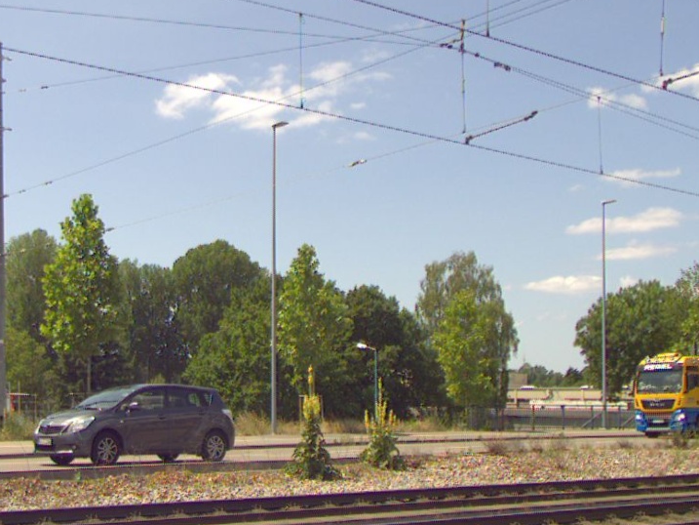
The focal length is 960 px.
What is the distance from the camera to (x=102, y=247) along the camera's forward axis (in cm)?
3346

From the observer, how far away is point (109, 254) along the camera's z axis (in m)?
32.8

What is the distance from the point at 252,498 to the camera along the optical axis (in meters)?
13.5

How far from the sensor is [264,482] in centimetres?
1521

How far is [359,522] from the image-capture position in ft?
35.8

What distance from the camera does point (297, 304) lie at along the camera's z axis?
43.7 meters

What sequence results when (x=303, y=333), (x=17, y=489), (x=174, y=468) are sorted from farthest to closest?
(x=303, y=333), (x=174, y=468), (x=17, y=489)

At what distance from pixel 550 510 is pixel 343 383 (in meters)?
65.4

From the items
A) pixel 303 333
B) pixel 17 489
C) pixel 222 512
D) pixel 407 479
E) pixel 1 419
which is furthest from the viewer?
pixel 303 333

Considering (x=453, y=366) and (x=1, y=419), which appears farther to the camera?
(x=453, y=366)

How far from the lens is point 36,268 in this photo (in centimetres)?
3166

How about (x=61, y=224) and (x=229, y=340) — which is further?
(x=229, y=340)

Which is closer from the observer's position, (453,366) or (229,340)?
(453,366)

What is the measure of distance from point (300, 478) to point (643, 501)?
5.14 meters

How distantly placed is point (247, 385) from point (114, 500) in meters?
63.3

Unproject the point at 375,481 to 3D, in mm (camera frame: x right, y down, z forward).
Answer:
(400, 3311, 15305)

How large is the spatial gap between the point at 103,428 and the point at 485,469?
754 cm

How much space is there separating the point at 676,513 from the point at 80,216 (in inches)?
959

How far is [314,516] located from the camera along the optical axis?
36.9 feet

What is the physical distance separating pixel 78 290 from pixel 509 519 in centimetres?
2381

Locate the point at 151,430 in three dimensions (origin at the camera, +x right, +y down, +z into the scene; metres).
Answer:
(-3.93, 3.21, 18.72)

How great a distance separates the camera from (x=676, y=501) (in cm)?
1515

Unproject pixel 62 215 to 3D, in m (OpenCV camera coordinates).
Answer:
(-10.02, -1.69, 32.93)
